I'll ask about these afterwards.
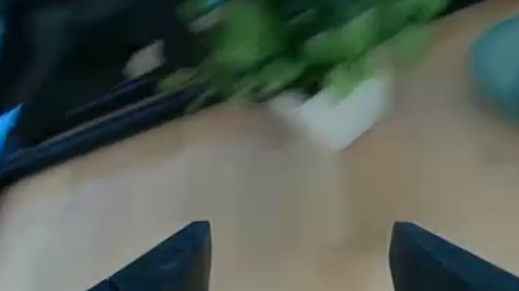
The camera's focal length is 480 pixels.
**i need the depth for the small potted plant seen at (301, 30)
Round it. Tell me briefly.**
28 cm or so.

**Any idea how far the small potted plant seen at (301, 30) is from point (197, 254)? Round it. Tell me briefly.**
Roughly 22 cm.

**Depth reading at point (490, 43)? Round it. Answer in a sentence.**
I'd estimate 32 cm.

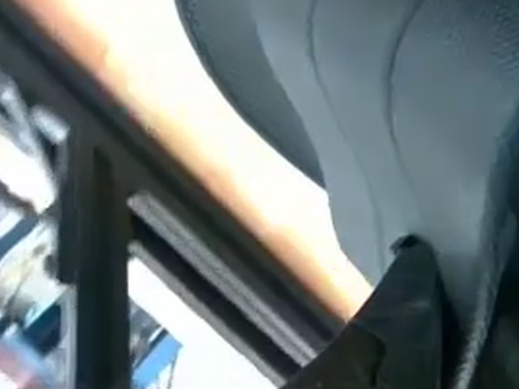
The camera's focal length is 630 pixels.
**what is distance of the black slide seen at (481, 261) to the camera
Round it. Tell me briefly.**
8 cm from the camera.

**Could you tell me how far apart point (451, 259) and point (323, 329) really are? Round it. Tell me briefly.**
About 21 cm, straight-line.

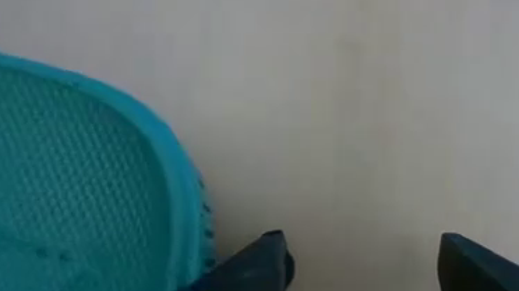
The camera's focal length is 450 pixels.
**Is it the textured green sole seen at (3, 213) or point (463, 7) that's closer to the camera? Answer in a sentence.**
That would be the textured green sole seen at (3, 213).

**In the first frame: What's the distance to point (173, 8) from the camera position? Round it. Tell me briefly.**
Roughly 25 cm from the viewpoint.

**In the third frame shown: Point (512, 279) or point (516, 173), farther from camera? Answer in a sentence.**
I think point (516, 173).

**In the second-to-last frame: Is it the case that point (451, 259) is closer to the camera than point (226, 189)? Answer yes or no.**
yes

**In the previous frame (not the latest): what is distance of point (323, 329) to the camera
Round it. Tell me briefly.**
Depth: 29 cm.

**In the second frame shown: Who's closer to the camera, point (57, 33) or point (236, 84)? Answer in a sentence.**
Point (236, 84) sits closer.

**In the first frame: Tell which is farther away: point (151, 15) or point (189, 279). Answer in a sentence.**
Point (151, 15) is the more distant one.

